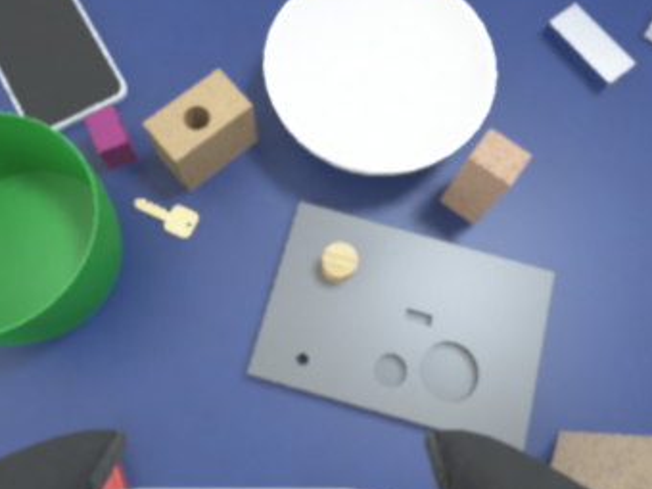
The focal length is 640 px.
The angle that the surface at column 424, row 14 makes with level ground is 64 degrees.
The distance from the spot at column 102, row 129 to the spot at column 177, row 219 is 3 inches.
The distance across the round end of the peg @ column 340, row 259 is 1 inch.
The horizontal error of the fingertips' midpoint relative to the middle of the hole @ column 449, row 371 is 4 inches.
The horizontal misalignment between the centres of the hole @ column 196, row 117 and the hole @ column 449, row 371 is 9 inches.
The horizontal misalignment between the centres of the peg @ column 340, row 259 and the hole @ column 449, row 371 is 4 inches.
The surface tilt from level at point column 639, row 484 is 90 degrees.
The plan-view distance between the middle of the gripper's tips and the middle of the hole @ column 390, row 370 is 3 inches.
